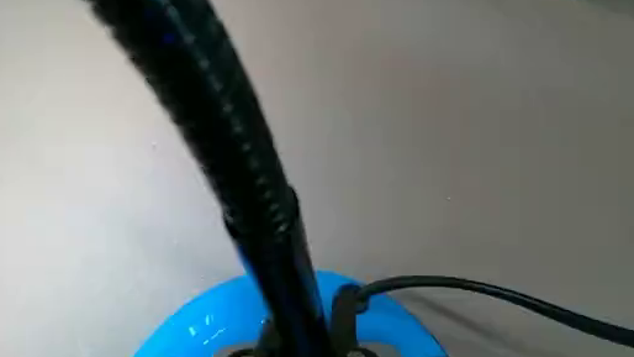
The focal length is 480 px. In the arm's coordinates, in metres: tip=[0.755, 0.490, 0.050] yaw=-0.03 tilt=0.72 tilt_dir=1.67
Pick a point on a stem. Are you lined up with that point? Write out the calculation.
Stem: pixel (278, 285)
Going straight down, the gripper lands at: (317, 316)
Gap right in the image ≈ 0.005 m, after correcting for the viewing angle (in raw pixels, the point is left of the landing spot)
Gap up in the image ≈ -0.014 m, after correcting for the viewing angle (in raw pixels, the point is above the landing spot)
Image right, in the arm's axes = (cos(yaw), sin(yaw)) = (cos(-0.03), sin(-0.03)) = (1.000, -0.030)
Image up, in the arm's axes = (-sin(yaw), cos(yaw)) = (0.030, 1.000)
Move = gap right * image right + gap up * image up = 0.005 * (1.000, -0.030) + (-0.014) * (0.030, 1.000) = (0.005, -0.014) m
New position = tip + move = (0.755, 0.490) + (0.005, -0.014) = (0.760, 0.476) m
Distance to move = sqrt(0.005^2 + (-0.014)^2) = 0.015 m
Lined up (within 0.02 m)? 0.015 < 0.02, so yes
